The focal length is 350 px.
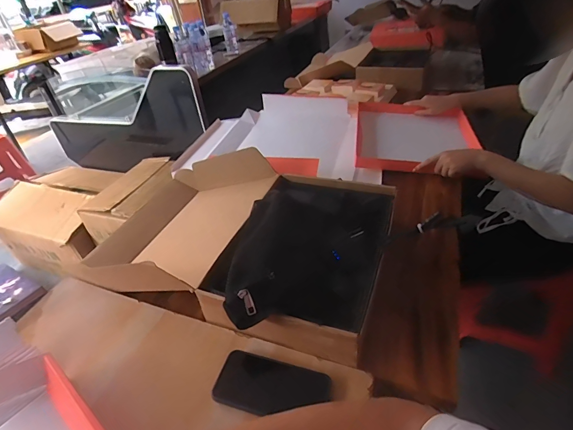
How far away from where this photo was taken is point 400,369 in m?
0.513

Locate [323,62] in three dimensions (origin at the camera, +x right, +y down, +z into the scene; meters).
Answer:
(0.187, -0.773, 1.779)

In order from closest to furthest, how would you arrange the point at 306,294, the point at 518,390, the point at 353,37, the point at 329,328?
the point at 329,328
the point at 306,294
the point at 518,390
the point at 353,37

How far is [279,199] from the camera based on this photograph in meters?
0.652

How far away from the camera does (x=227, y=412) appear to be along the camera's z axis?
46.4cm

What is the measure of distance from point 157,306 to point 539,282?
112.8cm

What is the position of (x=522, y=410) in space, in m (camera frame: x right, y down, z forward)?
(0.888, 0.734, 1.321)

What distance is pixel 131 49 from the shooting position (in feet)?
5.716

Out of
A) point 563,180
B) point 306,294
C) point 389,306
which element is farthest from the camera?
point 563,180

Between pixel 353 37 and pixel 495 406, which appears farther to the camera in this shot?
pixel 353 37

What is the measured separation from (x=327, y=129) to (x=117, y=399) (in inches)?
38.75

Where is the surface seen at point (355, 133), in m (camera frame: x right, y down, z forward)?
(0.197, -0.232, 1.005)

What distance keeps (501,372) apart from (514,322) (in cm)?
25.3

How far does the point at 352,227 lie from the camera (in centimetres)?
63.0

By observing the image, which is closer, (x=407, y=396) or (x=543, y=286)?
(x=407, y=396)

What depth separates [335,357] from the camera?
501mm

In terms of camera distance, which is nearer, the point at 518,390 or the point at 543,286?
the point at 543,286

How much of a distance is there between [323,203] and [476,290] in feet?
2.595

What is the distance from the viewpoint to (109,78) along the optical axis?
6.328 ft

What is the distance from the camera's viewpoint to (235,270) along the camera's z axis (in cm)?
51.2

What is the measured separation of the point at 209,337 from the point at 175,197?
46.6cm

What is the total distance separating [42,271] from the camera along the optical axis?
1751 millimetres

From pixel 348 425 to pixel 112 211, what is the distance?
132.5 cm
